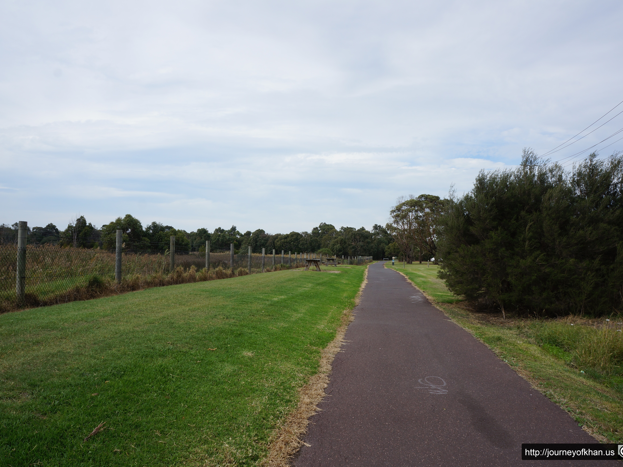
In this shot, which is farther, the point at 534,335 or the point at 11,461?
the point at 534,335

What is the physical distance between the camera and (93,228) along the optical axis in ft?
68.9

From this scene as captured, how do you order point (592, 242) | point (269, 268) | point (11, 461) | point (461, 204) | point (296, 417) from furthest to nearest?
point (269, 268) > point (461, 204) > point (592, 242) > point (296, 417) > point (11, 461)

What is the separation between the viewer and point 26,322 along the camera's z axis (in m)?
6.20

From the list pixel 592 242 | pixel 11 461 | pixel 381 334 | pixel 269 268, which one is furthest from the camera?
pixel 269 268

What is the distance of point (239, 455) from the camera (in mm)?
3505

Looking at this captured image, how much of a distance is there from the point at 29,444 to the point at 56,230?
23.6 m

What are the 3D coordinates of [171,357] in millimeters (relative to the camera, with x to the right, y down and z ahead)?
(-1979, 1766, 5221)

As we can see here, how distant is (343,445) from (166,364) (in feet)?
8.52

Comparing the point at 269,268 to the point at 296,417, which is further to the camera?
the point at 269,268

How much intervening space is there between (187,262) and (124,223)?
14424 mm

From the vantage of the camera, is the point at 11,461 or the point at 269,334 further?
the point at 269,334

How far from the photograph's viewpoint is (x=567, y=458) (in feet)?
12.0

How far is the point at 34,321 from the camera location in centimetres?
626

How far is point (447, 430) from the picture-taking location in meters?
4.14

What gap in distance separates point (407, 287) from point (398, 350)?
15023 mm

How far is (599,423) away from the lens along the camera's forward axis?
4269 millimetres

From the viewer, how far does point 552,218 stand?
11271 millimetres

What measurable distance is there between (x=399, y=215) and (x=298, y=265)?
1716 inches

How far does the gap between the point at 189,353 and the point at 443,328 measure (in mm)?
7064

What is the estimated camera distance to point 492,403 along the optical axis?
4.88 m

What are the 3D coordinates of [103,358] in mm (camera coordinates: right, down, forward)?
(-2671, 1609, 4757)

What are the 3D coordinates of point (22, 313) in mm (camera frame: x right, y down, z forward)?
(-5501, 1527, 7072)
